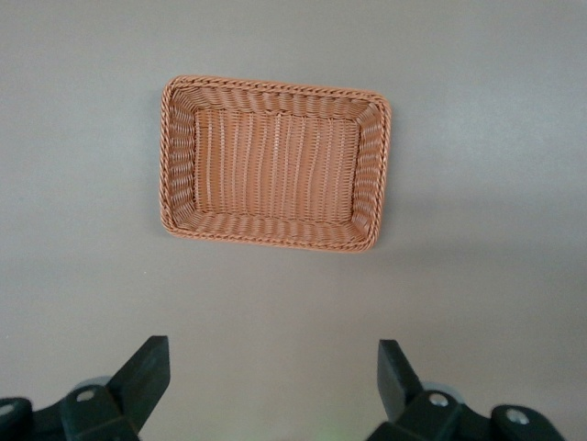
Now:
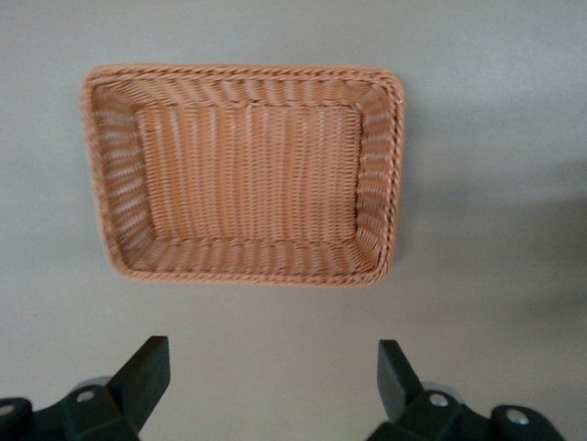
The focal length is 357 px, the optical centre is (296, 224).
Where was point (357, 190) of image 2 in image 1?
[354, 183]
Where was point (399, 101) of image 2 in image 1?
[387, 115]
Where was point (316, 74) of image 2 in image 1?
[331, 93]
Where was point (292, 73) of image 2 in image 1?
[314, 91]
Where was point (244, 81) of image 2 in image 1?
[280, 94]
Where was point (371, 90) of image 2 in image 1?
[368, 108]
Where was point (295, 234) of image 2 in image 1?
[305, 214]
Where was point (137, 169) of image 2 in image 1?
[190, 154]
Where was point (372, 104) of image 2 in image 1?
[368, 118]
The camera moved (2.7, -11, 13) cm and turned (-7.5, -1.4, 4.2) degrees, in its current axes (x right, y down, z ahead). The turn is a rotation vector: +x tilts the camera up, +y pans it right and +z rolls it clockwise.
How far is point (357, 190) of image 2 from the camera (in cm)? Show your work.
Same point in image 1: (354, 183)
Lens distortion: small
Without the rotation = (354, 183) rotated by (7.5, 1.4, -4.2) degrees = (360, 130)
Parallax in y = 130 − 190 = -60 px
Pixels from centre = 130 − 224 = -94 px
Depth = (focal length × move down − pixels from centre × move ahead) / parallax = (357 × (-11) − (-94) × 13) / (-60) = (-3927 − (-1222)) / (-60) = -2705 / (-60) = 45.1 cm
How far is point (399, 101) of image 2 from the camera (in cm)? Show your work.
Same point in image 1: (387, 115)
Lens distortion: small
Without the rotation = (387, 115) rotated by (7.5, 1.4, -4.2) degrees = (391, 53)
Parallax in y = 53 − 101 = -48 px
Pixels from centre = 53 − 224 = -171 px
Depth = (focal length × move down − pixels from centre × move ahead) / parallax = (357 × (-11) − (-171) × 13) / (-48) = (-3927 − (-2223)) / (-48) = -1704 / (-48) = 35.5 cm
